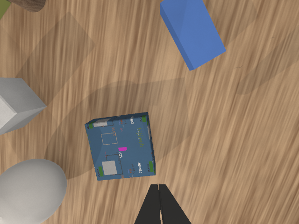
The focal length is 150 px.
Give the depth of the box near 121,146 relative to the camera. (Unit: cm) It's roughly 16 cm from the lens.
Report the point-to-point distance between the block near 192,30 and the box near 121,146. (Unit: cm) About 13 cm.
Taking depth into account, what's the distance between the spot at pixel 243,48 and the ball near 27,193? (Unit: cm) ~25 cm
